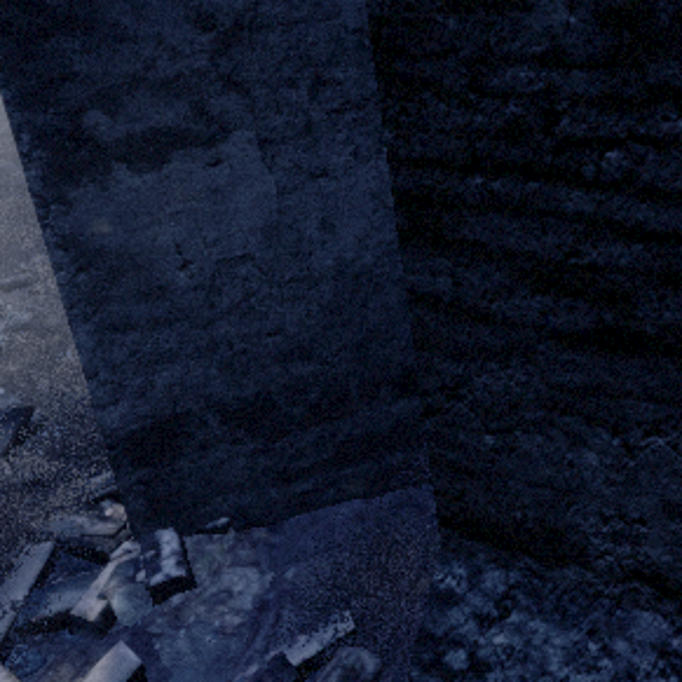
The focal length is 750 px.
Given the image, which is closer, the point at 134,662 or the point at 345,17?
the point at 345,17

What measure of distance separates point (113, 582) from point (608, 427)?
14.1 ft

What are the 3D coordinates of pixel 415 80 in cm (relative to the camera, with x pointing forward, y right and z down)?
(104, 11, -38)

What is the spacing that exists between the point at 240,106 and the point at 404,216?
312 centimetres

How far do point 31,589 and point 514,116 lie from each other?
15.7 ft

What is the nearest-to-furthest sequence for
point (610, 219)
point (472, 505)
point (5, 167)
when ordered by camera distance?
point (610, 219)
point (472, 505)
point (5, 167)

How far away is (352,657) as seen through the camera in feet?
13.2

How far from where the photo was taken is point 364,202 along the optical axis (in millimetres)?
4335

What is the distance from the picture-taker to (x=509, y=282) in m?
1.11

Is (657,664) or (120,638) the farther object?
(120,638)

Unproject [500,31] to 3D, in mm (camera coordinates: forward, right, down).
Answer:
(933, 213, -415)

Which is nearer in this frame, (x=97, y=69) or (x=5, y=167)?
(x=97, y=69)

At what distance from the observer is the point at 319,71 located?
13.0ft

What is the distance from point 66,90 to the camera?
392 cm

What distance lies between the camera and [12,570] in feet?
17.0

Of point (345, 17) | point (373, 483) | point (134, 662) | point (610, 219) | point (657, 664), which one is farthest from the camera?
point (373, 483)

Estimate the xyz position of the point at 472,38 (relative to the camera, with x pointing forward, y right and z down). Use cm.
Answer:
(96, 18, -42)

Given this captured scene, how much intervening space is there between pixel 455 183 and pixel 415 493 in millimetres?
3891

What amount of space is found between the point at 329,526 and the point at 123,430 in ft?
4.55

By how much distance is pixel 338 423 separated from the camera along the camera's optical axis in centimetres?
498

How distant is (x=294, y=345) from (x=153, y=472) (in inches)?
44.1

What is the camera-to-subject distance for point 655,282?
0.98m

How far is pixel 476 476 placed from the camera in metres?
1.33
